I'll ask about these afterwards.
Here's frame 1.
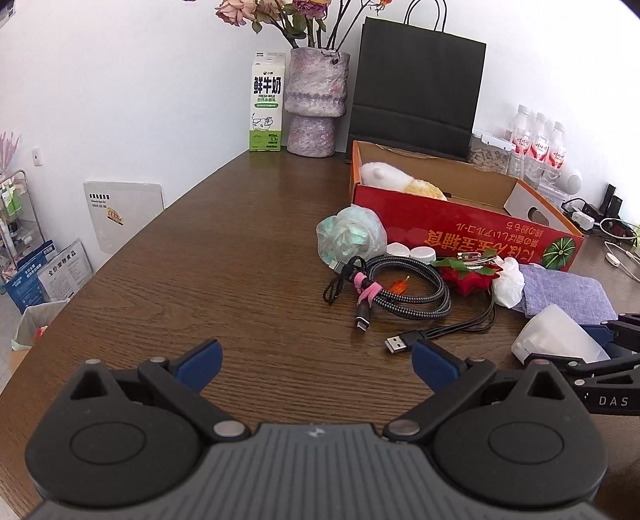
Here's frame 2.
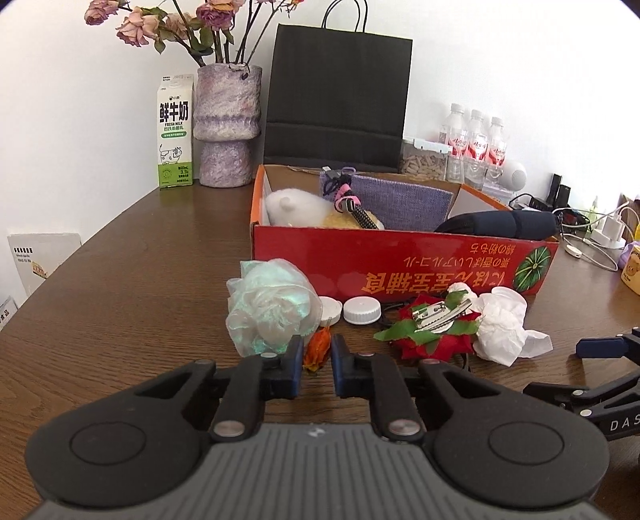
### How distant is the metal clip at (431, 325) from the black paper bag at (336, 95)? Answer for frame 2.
46 cm

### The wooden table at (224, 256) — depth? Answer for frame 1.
30 cm

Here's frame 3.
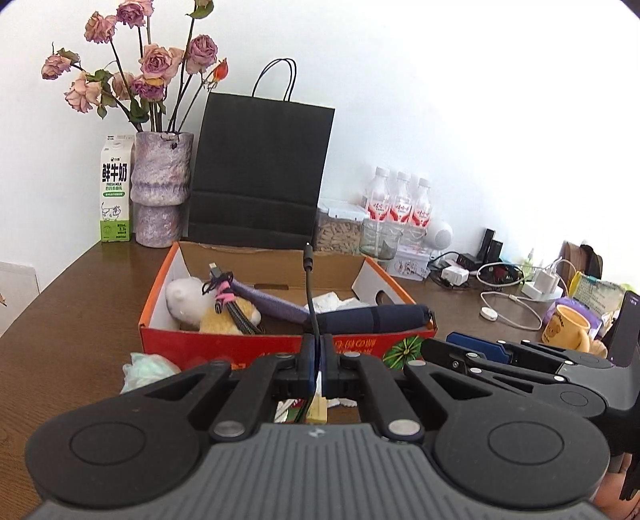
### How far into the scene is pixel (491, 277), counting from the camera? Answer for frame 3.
79 cm

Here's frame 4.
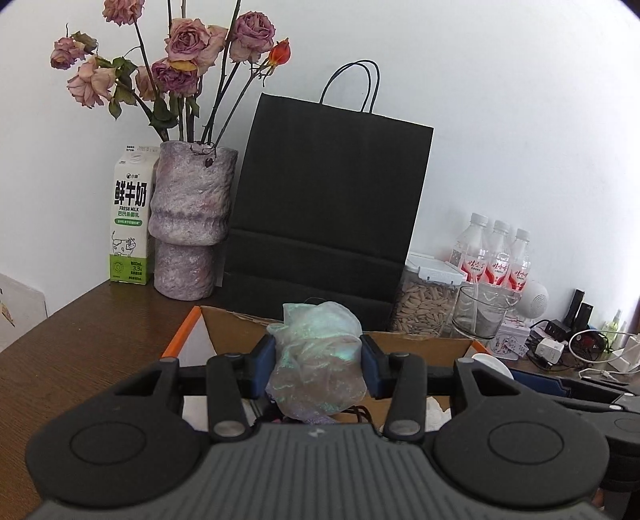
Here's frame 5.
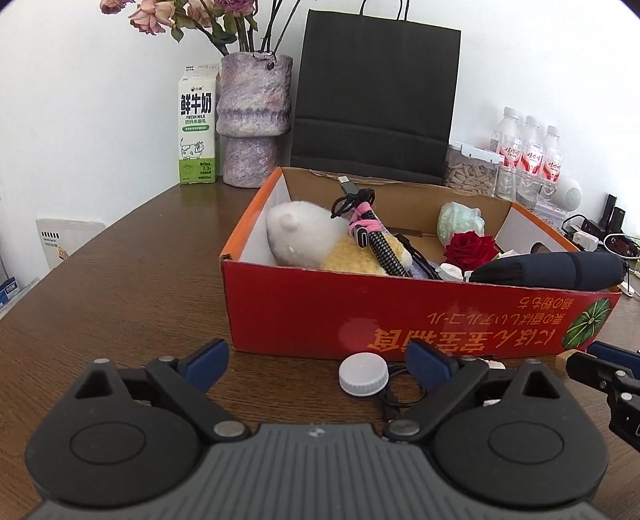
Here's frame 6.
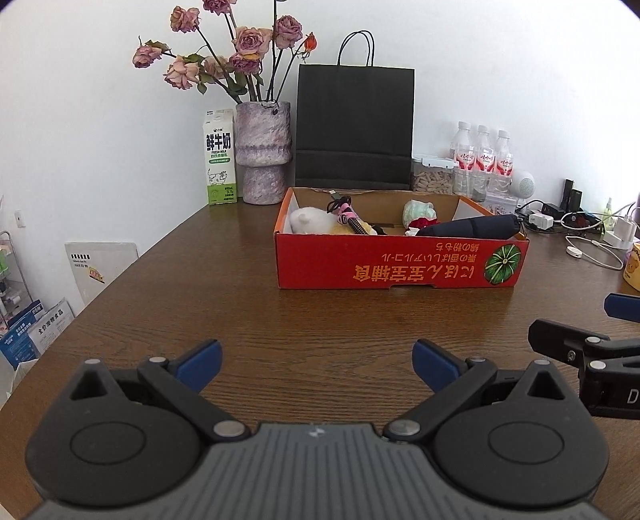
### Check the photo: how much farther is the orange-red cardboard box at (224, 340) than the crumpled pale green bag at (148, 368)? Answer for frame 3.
5 cm

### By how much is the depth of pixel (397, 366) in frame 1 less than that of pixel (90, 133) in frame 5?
37 cm

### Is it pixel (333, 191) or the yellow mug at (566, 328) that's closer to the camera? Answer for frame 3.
the yellow mug at (566, 328)

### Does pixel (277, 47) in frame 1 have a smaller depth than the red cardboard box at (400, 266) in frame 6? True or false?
false

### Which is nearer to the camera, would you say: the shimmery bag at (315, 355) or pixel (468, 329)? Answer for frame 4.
the shimmery bag at (315, 355)

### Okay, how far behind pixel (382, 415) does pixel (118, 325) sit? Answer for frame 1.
3 cm

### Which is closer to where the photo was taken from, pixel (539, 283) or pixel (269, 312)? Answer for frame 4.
pixel (269, 312)

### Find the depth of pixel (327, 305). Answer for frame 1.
25 cm

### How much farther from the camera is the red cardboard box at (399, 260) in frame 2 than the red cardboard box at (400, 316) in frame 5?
7 cm

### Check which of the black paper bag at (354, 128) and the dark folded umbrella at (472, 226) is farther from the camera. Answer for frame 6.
the black paper bag

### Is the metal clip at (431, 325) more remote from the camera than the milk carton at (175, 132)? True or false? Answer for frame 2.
false

